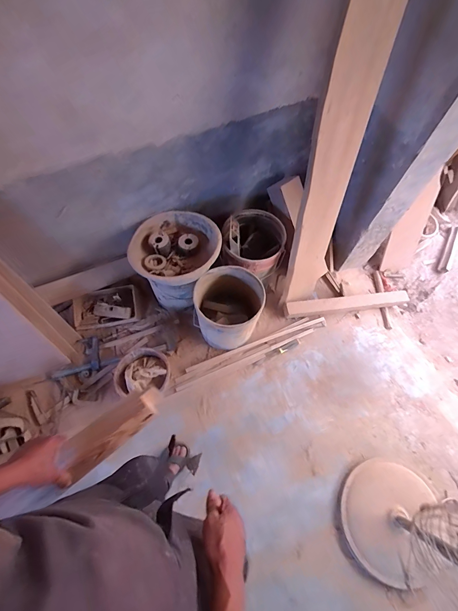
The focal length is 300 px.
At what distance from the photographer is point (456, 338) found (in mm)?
1670

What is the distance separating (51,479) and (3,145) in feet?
3.211

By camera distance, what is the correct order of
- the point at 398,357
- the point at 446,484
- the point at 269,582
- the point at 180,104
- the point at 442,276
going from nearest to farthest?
the point at 180,104 → the point at 269,582 → the point at 446,484 → the point at 398,357 → the point at 442,276

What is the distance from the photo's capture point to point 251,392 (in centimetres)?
144.4

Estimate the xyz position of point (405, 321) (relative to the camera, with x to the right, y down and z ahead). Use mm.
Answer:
(1004, 90, 1677)

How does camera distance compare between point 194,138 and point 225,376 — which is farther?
point 225,376

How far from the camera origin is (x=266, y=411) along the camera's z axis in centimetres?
141.8

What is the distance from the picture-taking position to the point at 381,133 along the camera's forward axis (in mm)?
1143

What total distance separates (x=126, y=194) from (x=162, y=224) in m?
0.195

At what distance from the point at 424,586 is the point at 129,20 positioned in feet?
6.463

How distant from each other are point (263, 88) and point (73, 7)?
0.707m

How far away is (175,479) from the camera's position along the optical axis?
1234mm

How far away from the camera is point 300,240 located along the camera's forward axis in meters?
1.266

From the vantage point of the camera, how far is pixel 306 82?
42.65 inches

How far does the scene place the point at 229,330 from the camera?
1.218 metres

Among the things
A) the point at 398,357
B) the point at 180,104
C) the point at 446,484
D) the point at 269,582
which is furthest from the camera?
the point at 398,357

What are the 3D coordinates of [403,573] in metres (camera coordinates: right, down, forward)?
(0.663, 1.019, 1.124)

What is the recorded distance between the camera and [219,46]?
0.907 metres

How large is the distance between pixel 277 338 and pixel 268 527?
80.1cm

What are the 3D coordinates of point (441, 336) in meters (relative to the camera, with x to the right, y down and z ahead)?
(1.205, 0.174, 1.675)

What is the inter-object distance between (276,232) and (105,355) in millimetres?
1070

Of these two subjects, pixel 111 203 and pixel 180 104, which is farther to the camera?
pixel 111 203

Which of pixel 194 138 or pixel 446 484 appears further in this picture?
pixel 446 484
